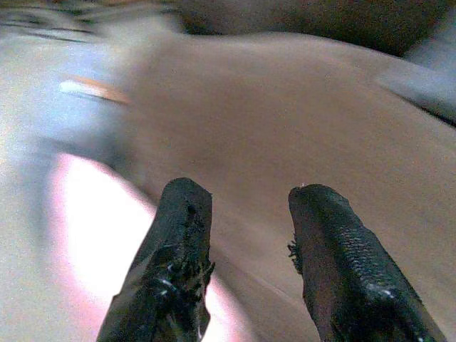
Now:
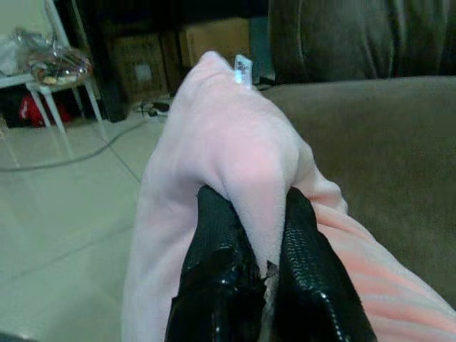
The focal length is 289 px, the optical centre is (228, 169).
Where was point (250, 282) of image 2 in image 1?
on the gripper
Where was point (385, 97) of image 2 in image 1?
[254, 73]
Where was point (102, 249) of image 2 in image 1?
out of view
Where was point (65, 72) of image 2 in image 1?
out of view
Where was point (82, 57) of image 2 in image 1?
out of view
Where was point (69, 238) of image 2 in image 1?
out of view
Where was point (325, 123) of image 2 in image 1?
[198, 102]
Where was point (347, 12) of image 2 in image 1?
out of view
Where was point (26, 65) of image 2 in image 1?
out of view
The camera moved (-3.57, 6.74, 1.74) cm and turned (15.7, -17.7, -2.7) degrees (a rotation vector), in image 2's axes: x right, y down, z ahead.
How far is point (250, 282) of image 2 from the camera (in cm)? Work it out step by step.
Match in image 1: it moves with the camera, so can't triangulate
Depth by eye ≈ 5.7 cm
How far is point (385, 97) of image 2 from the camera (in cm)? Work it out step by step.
Match in image 1: (254, 73)
Lens distortion: small
With the camera's turn undone = (254, 73) rotated by (-15.7, 17.7, 2.7) degrees = (349, 155)
Parallax in y = 155 - 97 = 58 px
Pixels from centre = 155 - 169 = -14 px
Depth = (focal length × move down - pixels from centre × move ahead) / parallax = (289 × 6.74 - (-14) × 1.74) / 58 = (1947.86 - (-24.36)) / 58 = 1972.22 / 58 = 34.0 cm
